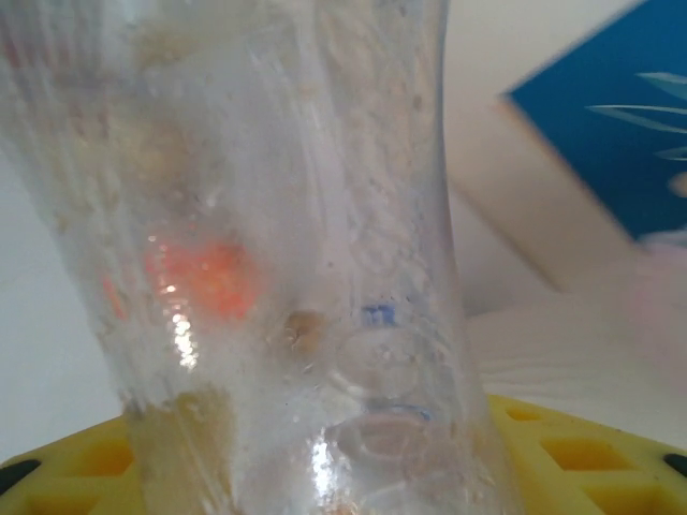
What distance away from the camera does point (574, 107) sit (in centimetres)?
40.0

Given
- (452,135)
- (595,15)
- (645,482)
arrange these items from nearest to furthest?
(645,482), (595,15), (452,135)

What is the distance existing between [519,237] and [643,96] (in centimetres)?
22.8

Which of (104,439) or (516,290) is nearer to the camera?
(104,439)

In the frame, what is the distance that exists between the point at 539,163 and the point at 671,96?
129 millimetres

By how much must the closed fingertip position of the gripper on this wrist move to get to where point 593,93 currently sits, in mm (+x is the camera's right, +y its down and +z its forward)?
(227, -185, 290)

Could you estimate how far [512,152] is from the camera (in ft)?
1.54

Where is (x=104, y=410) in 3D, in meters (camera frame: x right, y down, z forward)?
(-0.166, 0.107, 0.291)

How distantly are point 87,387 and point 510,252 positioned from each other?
0.50 meters

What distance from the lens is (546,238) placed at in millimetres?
540

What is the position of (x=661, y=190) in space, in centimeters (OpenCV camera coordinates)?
(32.1, -6.7, 42.2)

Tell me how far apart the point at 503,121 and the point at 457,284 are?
0.19 meters

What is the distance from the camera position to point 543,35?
36.6cm

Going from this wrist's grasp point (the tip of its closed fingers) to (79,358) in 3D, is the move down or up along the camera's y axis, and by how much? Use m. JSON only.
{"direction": "down", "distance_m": 0.036}

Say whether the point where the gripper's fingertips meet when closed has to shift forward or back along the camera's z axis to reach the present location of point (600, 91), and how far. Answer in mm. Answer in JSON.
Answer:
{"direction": "forward", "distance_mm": 286}

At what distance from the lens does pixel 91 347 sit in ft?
0.97

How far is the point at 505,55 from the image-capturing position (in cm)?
39.4

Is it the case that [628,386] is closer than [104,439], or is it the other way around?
[104,439]

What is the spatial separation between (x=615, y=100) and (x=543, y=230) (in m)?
0.19

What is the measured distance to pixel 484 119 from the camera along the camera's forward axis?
45.3cm

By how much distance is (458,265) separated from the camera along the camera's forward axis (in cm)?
50.9

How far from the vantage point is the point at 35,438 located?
0.880 feet

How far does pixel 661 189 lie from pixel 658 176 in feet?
0.06

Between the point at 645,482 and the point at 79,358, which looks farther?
the point at 79,358

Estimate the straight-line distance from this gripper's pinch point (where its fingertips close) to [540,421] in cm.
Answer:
3.9

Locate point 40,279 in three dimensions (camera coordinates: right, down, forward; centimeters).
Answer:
(-21.1, 1.6, 29.1)

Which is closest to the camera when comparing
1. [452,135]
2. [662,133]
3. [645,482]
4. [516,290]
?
[645,482]
